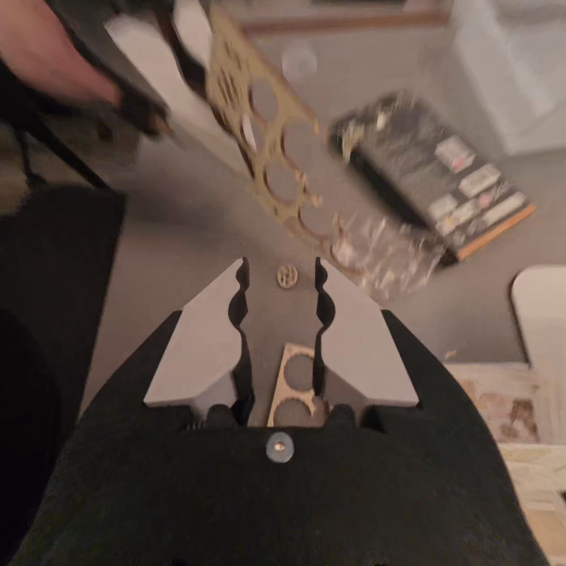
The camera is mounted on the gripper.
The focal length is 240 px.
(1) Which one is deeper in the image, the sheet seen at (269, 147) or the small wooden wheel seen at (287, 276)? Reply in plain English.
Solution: Measured from the camera, the farther of the small wooden wheel seen at (287, 276) and the sheet seen at (269, 147) is the small wooden wheel.
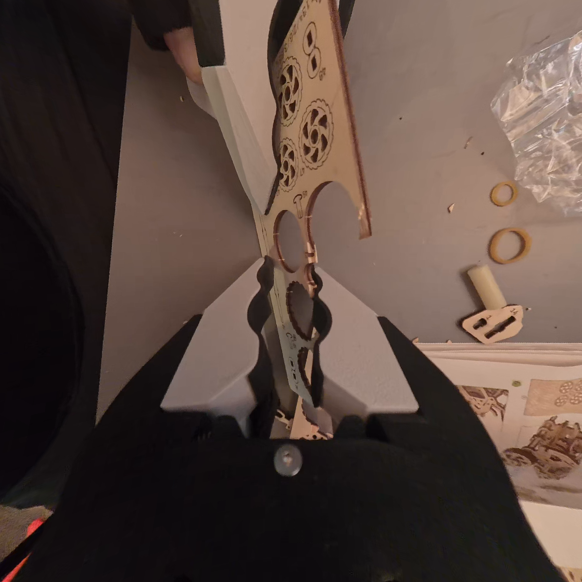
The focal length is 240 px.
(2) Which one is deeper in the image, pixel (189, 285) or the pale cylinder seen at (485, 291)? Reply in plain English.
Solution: Measured from the camera, the farther of the pale cylinder seen at (485, 291) and pixel (189, 285) is pixel (189, 285).
